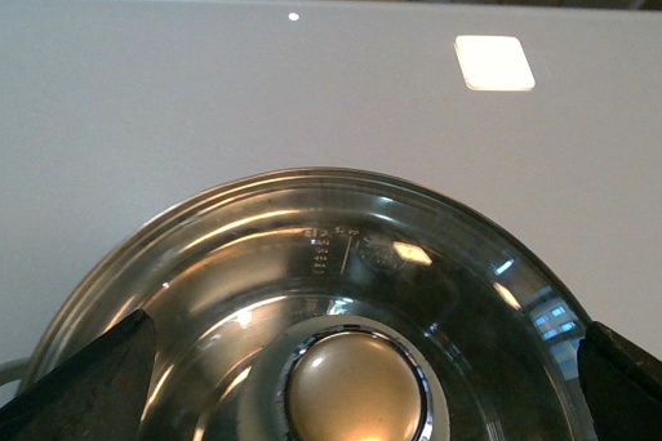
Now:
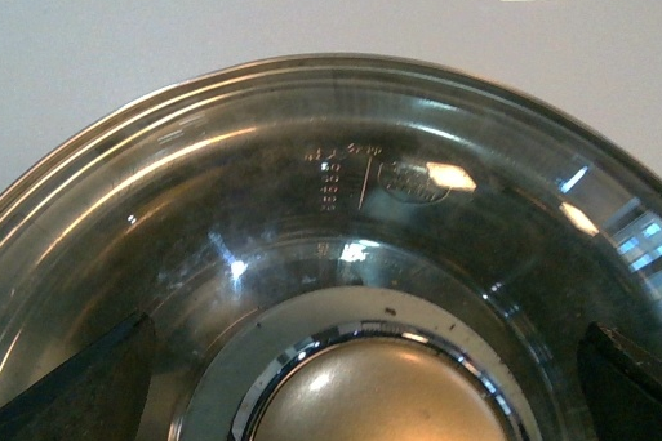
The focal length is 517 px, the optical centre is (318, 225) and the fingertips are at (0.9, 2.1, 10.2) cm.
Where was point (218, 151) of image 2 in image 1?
[248, 228]
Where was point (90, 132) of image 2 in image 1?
[163, 215]
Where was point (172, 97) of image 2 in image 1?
[214, 189]
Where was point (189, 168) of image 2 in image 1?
[229, 238]
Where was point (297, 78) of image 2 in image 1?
[303, 182]
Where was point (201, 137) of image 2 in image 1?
[236, 219]
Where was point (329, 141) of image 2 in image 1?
[323, 224]
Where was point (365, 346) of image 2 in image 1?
[350, 337]
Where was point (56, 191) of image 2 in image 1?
[138, 254]
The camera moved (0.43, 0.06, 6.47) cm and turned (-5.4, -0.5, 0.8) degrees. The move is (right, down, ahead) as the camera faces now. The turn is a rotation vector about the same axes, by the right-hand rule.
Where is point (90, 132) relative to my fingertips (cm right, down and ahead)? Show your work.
Same point in image 1: (163, 215)
Lens distortion: small
With the camera's turn undone = (163, 215) rotated by (5.4, 0.5, -0.8) degrees = (167, 168)
Shift in x = 167 − 90 = 77 px
Pixels from centre = 167 − 318 = -151 px
Depth = (focal length × move right − pixels from centre × move ahead) / shift = (517 × 0.43 − (-151) × 6.47) / 77 = (222.31 − (-976.97)) / 77 = 1199.28 / 77 = 15.6 cm
Right of the camera = (x − centre x) × depth / focal length = (90 − 318) × 15.6 / 517 = -6.9 cm
Down from the camera = (y − centre y) × depth / focal length = (132 − 225) × 15.6 / 517 = -2.8 cm
From the fingertips = (right, down, depth) − fingertips = (-6.9, -2.8, 15.6) − (0.9, 2.1, 10.2) = (-7.8, -4.9, 5.4) cm
Between the fingers? no
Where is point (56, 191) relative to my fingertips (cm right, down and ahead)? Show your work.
Same point in image 1: (138, 254)
Lens distortion: small
With the camera's turn undone = (138, 254) rotated by (5.4, 0.5, -0.8) degrees = (143, 208)
Shift in x = 143 − 56 = 87 px
Pixels from centre = 143 − 318 = -175 px
Depth = (focal length × move right − pixels from centre × move ahead) / shift = (517 × 0.43 − (-175) × 6.47) / 87 = (222.31 − (-1132.25)) / 87 = 1354.56 / 87 = 15.6 cm
Right of the camera = (x − centre x) × depth / focal length = (56 − 318) × 15.6 / 517 = -7.9 cm
Down from the camera = (y − centre y) × depth / focal length = (191 − 225) × 15.6 / 517 = -1.0 cm
From the fingertips = (right, down, depth) − fingertips = (-7.9, -1.0, 15.6) − (0.9, 2.1, 10.2) = (-8.8, -3.1, 5.4) cm
Between the fingers? no
